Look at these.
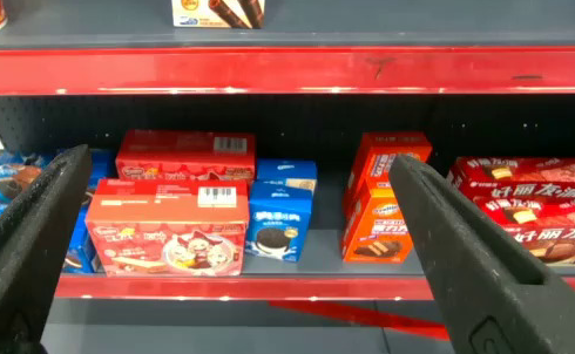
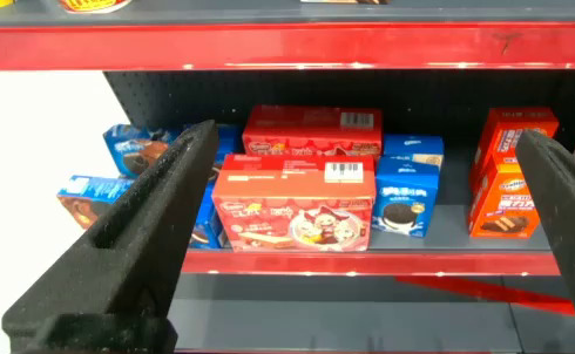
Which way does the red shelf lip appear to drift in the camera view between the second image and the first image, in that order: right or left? left
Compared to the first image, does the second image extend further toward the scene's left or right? left
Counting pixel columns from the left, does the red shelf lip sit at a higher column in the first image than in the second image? no
